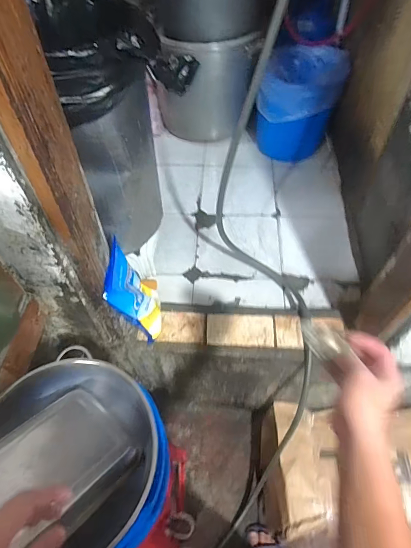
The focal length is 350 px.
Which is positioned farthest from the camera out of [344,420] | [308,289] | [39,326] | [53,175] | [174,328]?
[308,289]

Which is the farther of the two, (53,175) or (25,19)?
(53,175)

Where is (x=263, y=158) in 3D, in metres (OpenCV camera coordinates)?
(0.259, -0.523, 1.624)

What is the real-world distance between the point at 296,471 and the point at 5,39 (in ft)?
4.101

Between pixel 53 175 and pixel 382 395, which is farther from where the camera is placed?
pixel 53 175

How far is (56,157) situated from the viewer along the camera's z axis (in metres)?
0.565

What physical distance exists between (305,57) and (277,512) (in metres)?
1.665

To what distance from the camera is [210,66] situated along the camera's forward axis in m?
1.491

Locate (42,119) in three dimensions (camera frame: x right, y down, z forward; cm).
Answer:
(-24.1, -22.8, 51.4)

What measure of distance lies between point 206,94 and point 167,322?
3.509ft

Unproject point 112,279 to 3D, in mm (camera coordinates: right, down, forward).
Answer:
(-234, 14, 873)

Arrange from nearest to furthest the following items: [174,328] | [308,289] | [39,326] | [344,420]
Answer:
[344,420] → [39,326] → [174,328] → [308,289]

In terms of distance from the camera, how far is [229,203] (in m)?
1.506

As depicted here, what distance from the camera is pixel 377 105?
1.179 meters

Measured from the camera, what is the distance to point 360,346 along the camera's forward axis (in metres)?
0.502

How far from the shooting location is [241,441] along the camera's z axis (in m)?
1.386

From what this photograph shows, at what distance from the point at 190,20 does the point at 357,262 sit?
3.817 ft

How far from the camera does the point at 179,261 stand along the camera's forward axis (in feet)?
4.156

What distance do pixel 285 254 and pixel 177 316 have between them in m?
0.474

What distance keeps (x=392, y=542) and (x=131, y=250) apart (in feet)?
3.032

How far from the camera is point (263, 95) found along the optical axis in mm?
1390

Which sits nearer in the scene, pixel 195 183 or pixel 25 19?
pixel 25 19

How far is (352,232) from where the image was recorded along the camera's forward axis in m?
1.321
